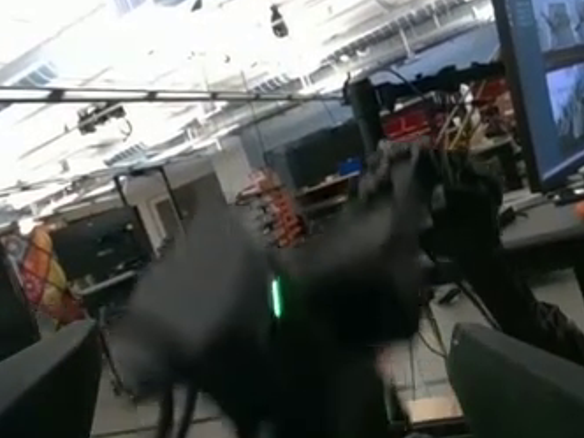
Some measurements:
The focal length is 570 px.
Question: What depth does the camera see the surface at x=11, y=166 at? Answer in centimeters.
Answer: 502.5 centimeters

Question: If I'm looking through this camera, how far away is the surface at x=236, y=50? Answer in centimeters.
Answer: 538.8 centimeters

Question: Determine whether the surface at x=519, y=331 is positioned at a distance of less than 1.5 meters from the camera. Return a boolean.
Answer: true

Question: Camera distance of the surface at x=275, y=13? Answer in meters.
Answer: 5.406 meters

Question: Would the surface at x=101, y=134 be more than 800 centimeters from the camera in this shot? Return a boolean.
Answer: false

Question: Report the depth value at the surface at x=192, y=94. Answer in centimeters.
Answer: 529.1 centimeters

